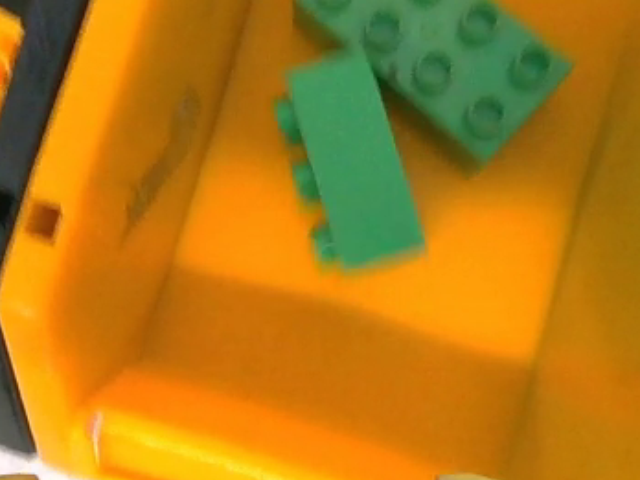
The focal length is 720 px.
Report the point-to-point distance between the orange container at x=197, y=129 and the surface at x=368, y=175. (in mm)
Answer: 46 millimeters or so.
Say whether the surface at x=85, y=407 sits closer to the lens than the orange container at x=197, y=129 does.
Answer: yes
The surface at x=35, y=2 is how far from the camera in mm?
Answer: Around 124 millimeters.
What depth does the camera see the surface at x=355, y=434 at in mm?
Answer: It's about 190 millimeters away.
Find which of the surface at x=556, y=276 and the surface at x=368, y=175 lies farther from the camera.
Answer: The surface at x=556, y=276.
